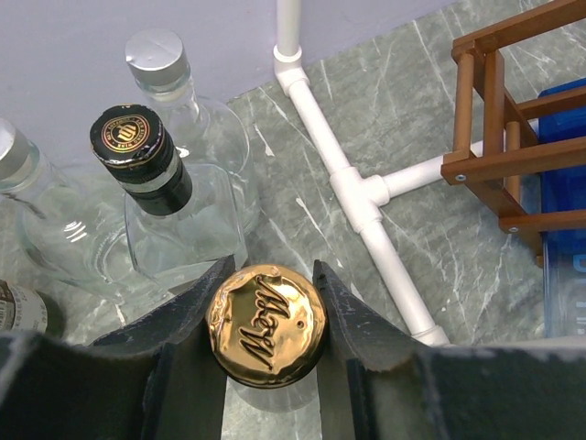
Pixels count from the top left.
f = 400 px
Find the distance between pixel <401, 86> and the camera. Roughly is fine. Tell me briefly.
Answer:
Its depth is about 509 mm.
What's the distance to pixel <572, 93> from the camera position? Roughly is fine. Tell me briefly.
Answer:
About 356 mm.
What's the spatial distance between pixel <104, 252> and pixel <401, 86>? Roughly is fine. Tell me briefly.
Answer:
roughly 402 mm
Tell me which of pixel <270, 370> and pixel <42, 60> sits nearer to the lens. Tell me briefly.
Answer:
Pixel <270, 370>, I think.
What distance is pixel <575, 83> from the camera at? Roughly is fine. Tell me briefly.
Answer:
Looks like 390 mm.
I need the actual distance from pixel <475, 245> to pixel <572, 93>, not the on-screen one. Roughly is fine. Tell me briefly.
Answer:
171 mm
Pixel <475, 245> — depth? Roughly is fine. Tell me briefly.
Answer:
I'd estimate 434 mm.
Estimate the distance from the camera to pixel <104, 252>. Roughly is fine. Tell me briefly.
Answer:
It's about 304 mm away.
